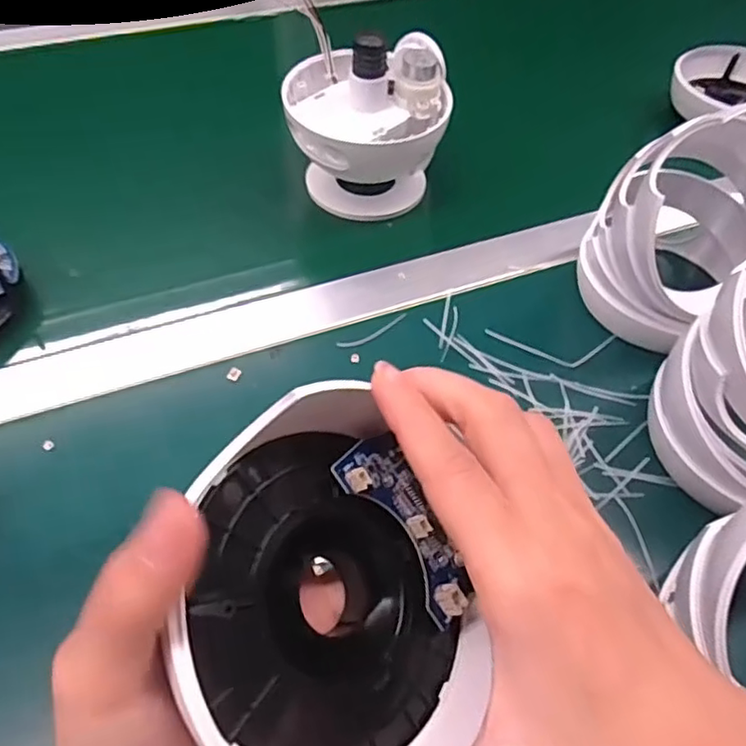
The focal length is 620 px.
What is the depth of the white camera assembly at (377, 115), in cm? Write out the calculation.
Endpoints: (367, 35), (367, 221)
Physical size ~ 13.5 cm
Size in the image = 221 - 35 = 186 px
Depth = focal length * physical size / size in the image = 620 * 13.5 / 186 = 45.0 cm
